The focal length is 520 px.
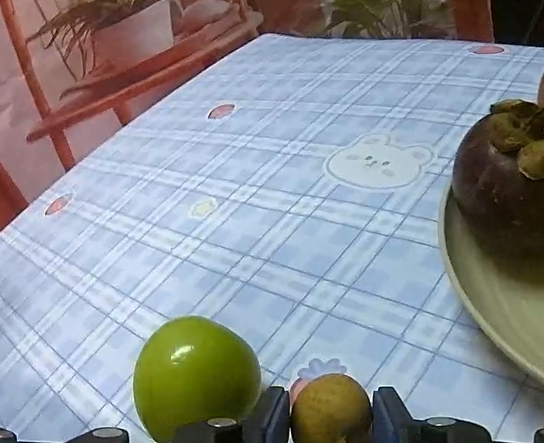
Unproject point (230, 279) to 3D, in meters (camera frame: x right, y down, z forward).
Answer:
(-0.020, 0.028, 0.255)

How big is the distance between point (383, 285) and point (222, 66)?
1.290ft

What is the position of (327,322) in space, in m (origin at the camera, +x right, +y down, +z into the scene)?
(0.022, 0.041, 0.210)

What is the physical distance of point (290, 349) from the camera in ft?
0.674

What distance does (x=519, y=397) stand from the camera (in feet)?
0.497

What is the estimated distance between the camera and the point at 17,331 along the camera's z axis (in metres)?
0.292

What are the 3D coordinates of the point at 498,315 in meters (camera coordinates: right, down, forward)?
(0.078, 0.031, 0.166)

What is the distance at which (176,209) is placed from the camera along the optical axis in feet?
1.079

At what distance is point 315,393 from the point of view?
0.141 m

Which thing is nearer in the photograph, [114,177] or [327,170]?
[327,170]

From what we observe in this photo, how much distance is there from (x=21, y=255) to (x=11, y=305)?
0.062m

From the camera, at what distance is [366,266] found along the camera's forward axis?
22.8 cm

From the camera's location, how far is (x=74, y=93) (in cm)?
81.6

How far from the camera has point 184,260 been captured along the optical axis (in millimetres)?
283

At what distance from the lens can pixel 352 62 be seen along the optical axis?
42.2 centimetres

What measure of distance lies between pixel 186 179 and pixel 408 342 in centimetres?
21.5

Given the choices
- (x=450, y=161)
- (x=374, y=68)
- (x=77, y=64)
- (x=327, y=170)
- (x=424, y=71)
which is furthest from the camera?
(x=77, y=64)

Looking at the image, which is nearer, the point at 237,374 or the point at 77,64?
the point at 237,374

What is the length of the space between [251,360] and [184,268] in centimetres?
11.6

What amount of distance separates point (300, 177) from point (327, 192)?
2.9 centimetres

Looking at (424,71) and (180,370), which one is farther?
(424,71)

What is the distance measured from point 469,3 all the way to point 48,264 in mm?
961

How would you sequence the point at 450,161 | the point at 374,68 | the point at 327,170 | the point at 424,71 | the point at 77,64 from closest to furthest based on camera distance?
the point at 450,161
the point at 327,170
the point at 424,71
the point at 374,68
the point at 77,64
